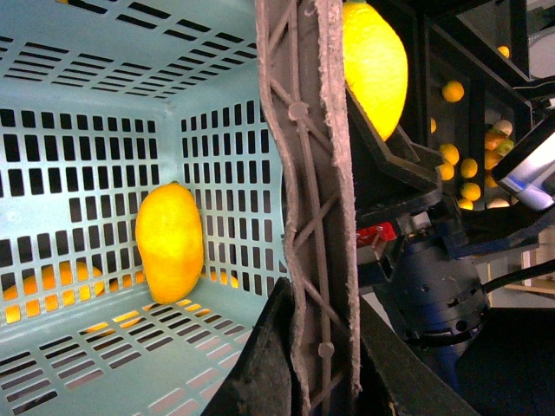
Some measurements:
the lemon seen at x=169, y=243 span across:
59 millimetres
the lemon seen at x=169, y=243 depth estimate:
311 millimetres
